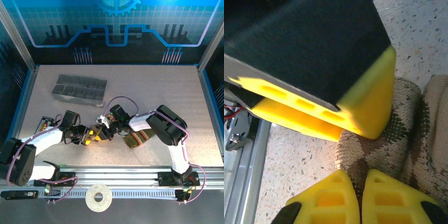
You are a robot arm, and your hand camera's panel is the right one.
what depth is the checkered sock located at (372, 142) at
92 mm
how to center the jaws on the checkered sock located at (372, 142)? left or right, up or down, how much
5 mm to the right, then 19 mm up
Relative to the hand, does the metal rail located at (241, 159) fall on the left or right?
left
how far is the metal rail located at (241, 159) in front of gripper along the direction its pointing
124 mm
